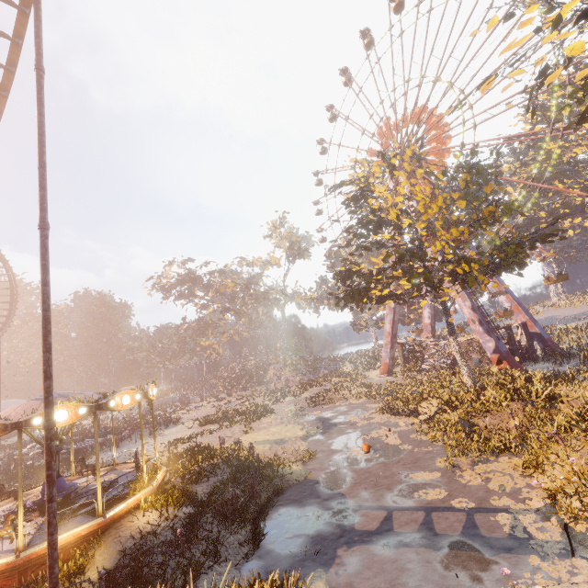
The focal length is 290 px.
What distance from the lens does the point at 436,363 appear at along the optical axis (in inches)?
1273

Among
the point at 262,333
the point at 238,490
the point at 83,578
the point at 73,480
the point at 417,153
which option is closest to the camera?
the point at 83,578

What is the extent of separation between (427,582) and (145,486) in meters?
9.99

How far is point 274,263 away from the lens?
63500mm

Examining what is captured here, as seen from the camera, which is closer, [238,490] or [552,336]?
[238,490]

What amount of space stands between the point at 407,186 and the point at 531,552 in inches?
1383

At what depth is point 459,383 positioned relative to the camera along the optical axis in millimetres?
23844

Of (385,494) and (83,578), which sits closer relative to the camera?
(83,578)

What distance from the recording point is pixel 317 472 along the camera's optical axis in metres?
14.3

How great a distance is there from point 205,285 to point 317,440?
40401 millimetres

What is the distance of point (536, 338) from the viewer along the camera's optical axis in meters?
30.3

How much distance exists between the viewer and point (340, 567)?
8.12m

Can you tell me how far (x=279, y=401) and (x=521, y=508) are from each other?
2539cm

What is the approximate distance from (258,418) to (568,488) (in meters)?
21.4

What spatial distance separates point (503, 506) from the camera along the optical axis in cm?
940

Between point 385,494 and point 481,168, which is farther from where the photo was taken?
point 481,168

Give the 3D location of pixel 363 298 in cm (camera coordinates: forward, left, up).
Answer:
(2164, -511, -30)

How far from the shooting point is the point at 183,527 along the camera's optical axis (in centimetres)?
962

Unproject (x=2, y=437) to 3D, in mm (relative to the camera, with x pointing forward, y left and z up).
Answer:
(37344, 37052, -18263)

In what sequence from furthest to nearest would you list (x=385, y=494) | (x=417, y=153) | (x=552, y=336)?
(x=552, y=336) → (x=417, y=153) → (x=385, y=494)

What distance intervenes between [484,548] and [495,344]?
22.8 m

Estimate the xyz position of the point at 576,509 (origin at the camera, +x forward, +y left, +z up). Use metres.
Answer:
(8.06, -7.75, -5.91)

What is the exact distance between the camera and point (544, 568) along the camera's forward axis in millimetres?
6949
